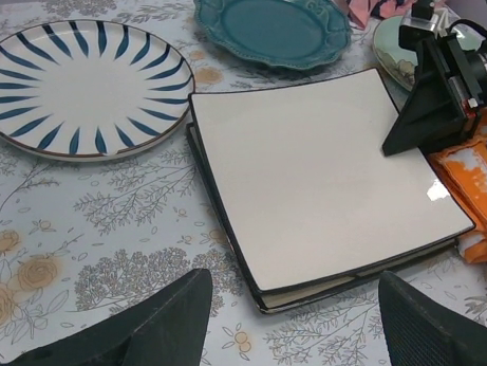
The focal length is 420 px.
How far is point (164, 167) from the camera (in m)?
0.394
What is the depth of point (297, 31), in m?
0.544
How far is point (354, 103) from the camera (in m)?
0.445
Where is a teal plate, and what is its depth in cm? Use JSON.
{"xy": [269, 20], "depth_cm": 54.5}
